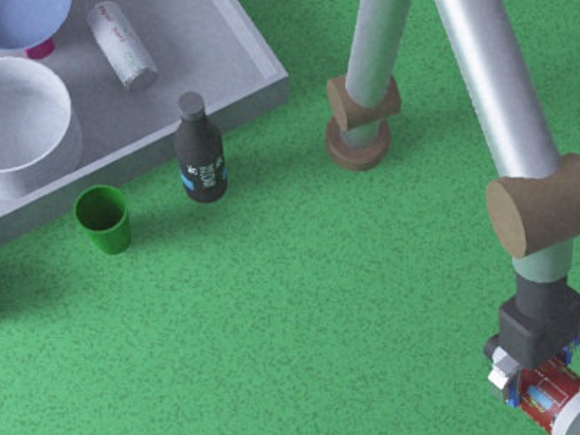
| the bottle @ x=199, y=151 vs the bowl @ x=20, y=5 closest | the bottle |
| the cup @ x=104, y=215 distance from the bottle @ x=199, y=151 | 0.6 feet |
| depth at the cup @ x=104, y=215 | 4.3 feet |
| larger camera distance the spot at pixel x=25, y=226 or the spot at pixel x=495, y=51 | the spot at pixel x=25, y=226 |
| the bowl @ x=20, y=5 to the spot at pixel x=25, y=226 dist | 1.1 feet |
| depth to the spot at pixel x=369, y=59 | 3.6 feet |
